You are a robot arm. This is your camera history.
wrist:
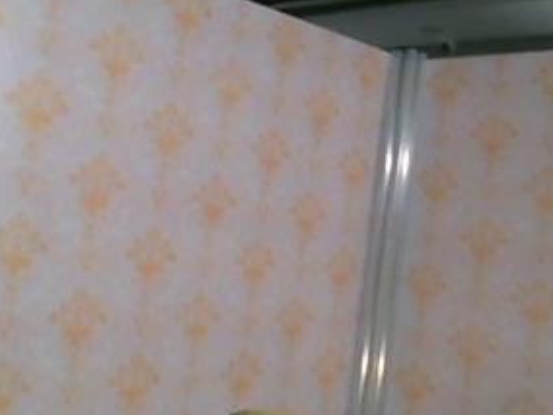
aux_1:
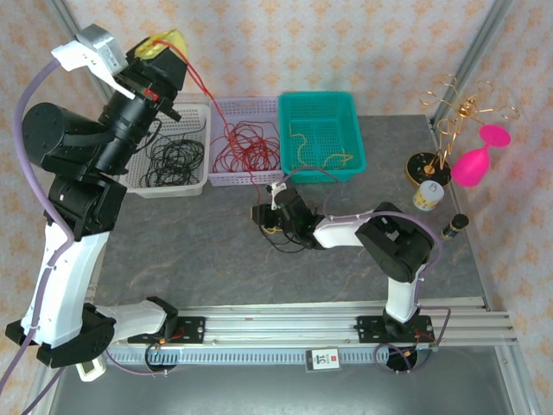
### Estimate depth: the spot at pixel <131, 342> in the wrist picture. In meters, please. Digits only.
0.746

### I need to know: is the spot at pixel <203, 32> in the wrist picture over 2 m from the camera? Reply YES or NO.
NO

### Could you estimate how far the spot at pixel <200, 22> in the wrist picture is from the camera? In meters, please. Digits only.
0.762

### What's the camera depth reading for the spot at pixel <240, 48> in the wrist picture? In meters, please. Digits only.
0.803

